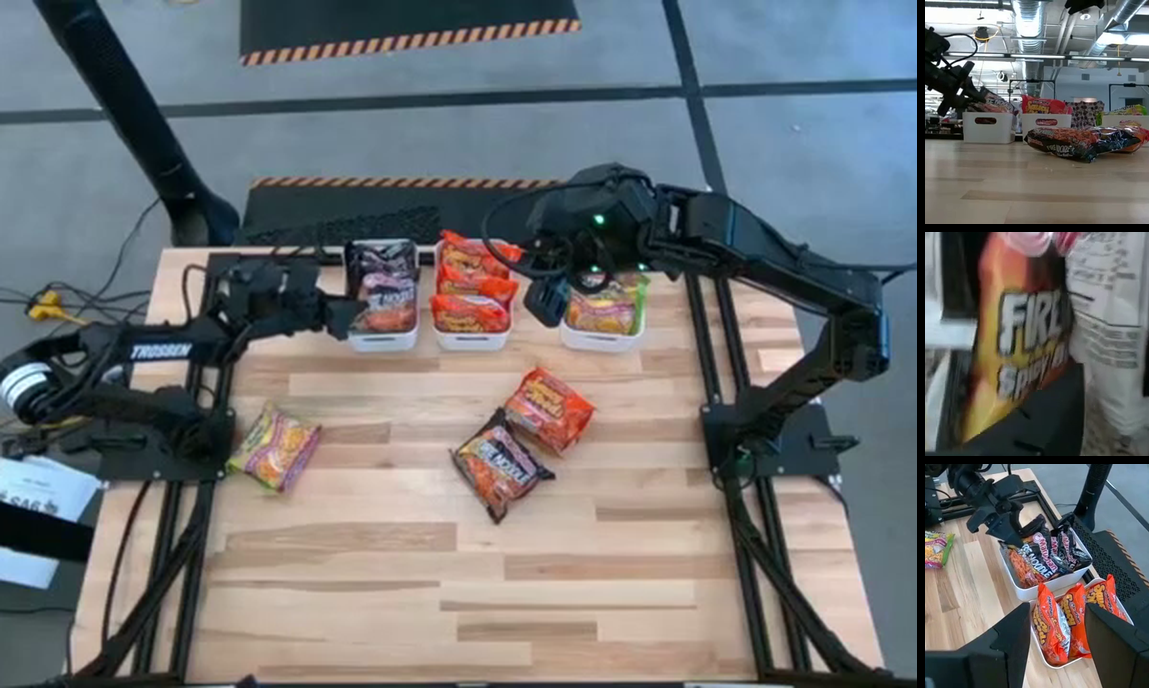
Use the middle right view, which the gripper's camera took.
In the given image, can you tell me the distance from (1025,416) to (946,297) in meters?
0.055

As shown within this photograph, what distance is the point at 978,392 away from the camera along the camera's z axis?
0.393ft

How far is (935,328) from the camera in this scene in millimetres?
117

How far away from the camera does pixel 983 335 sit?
0.116 meters

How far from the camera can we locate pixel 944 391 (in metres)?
0.120

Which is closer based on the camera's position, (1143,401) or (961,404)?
(1143,401)

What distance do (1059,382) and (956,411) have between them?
4.6 centimetres

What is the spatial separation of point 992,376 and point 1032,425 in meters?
0.049

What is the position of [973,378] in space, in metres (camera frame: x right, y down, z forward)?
(-0.020, 0.011, 0.120)

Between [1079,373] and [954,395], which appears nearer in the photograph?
[1079,373]

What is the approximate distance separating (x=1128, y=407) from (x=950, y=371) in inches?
2.23

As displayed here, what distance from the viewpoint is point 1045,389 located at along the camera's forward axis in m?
0.088

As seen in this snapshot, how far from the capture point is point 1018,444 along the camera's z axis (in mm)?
63

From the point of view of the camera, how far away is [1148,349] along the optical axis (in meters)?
0.090

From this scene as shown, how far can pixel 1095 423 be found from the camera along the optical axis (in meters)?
0.106

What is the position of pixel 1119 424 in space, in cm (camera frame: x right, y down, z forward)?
(2.3, 2.3, 10.0)

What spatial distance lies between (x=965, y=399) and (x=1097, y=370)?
4.7 cm

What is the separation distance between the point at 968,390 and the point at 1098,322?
50 millimetres

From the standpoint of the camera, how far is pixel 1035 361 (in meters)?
0.119

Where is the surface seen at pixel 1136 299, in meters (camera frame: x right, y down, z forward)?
(0.025, -0.011, 0.087)
